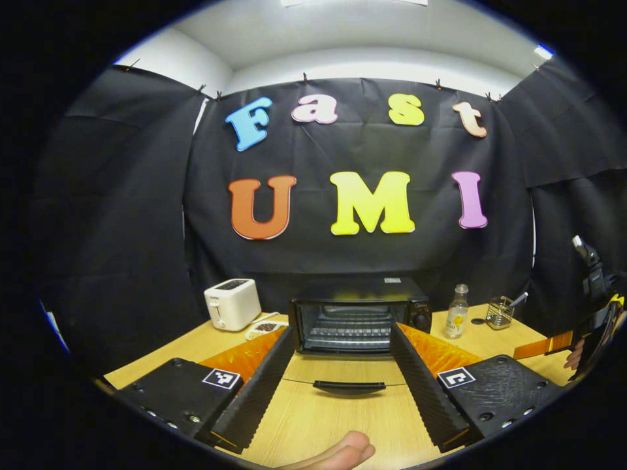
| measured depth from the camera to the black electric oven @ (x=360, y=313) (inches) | 24.7 |
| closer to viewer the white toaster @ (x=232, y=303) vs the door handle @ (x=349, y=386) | door handle |
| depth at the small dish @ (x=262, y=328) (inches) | 23.9 |
